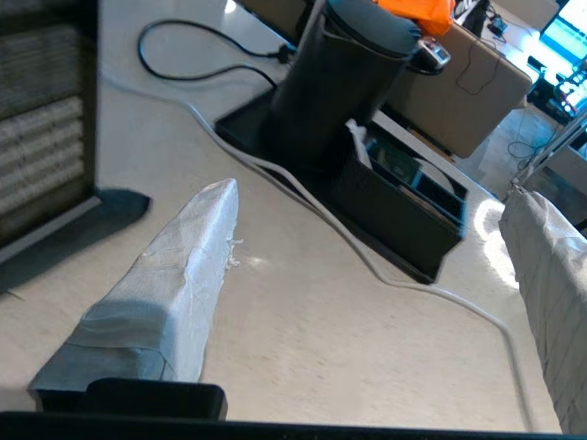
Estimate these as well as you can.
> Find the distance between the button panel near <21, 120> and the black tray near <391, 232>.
It's about 14.9 inches.
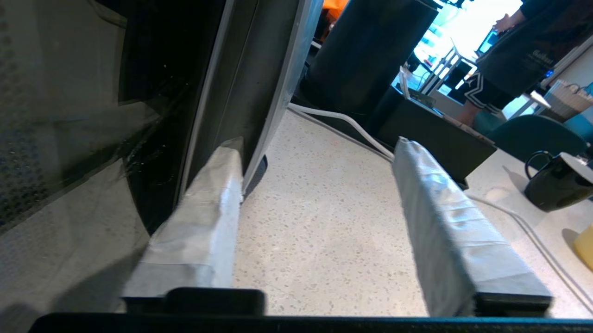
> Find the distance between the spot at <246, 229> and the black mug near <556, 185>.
It's about 23.5 inches.
